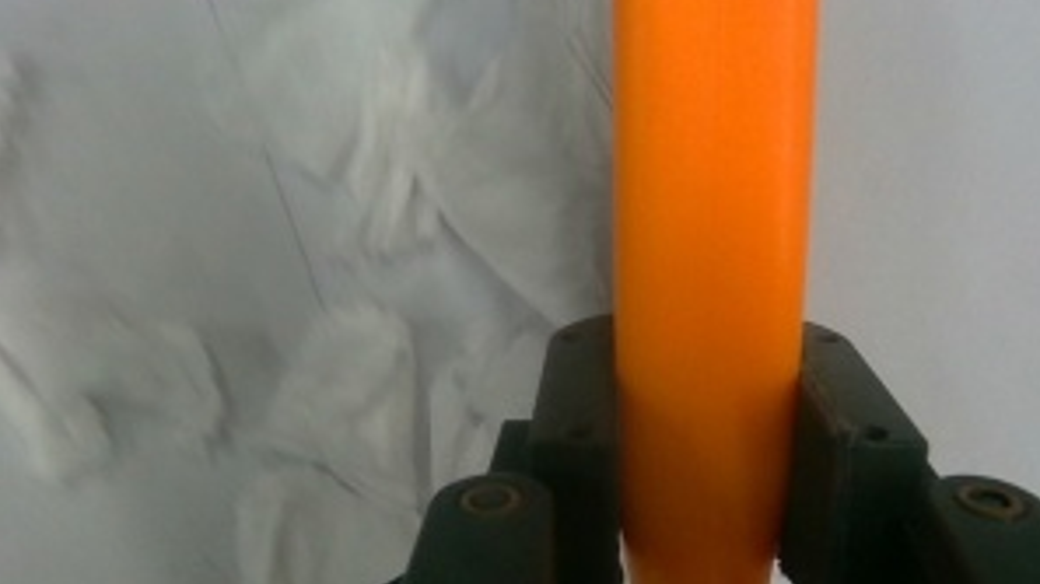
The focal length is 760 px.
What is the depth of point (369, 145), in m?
0.15
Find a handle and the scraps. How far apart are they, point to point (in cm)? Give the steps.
Handle: pixel (709, 131), depth: about 7.9 cm
Scraps: pixel (40, 393), depth: about 14.3 cm
Offset in the image plane: about 12.4 cm
Depth offset = 14.3 - 7.9 = 6.4 cm
Straight-line distance = sqrt(offset in the image plane^2 + depth offset^2) = sqrt(12.4^2 + 6.4^2) = 14.0 cm
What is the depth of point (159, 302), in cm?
14.8
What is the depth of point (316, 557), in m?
0.15
